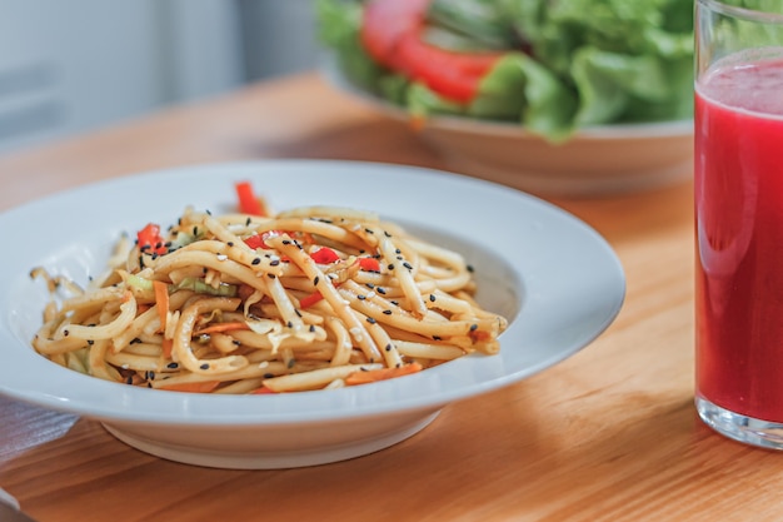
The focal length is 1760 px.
- Estimate how far from the lens the point at (x=777, y=16) is. Give it in cm. Use a full sentence.
- The scene depth at the point at (x=777, y=16) is 59.5 cm.
- The shredded carrot seen at (x=382, y=374) closer than 20 cm to the lens?
- nope
- Which one is farther, camera-wise: the point at (x=678, y=44) or the point at (x=703, y=421)? Use a full sentence.
- Between the point at (x=678, y=44) and the point at (x=703, y=421), the more distant from the lens is the point at (x=678, y=44).
- What distance separates the point at (x=616, y=8) from the camera? Give it in cm. Use a full sentence.
- The range from the camera to the point at (x=616, y=8) is 88.1 cm.
- how far is it the point at (x=616, y=8) to the shredded carrot seen at (x=382, y=374)
Give it in cm. Use a full sentence.
- The point at (x=616, y=8) and the shredded carrot seen at (x=382, y=374) are 32.9 cm apart.
